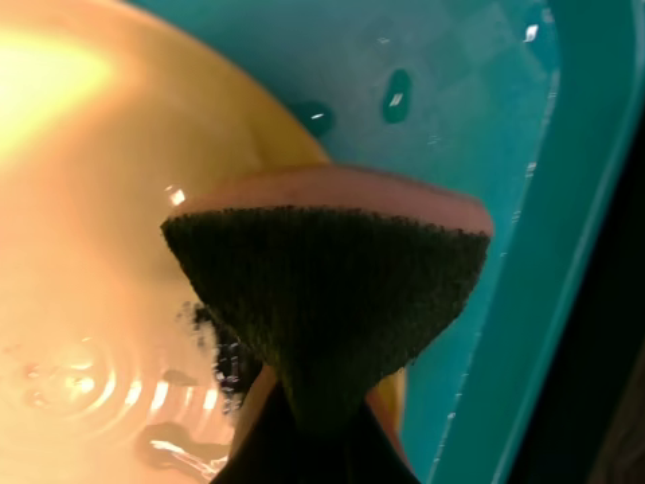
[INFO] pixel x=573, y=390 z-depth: 0.113 m
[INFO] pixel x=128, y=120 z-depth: 0.105 m
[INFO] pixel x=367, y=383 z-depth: 0.073 m
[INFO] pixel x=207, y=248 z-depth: 0.072 m
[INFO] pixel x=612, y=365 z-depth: 0.103 m
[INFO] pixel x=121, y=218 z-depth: 0.111 m
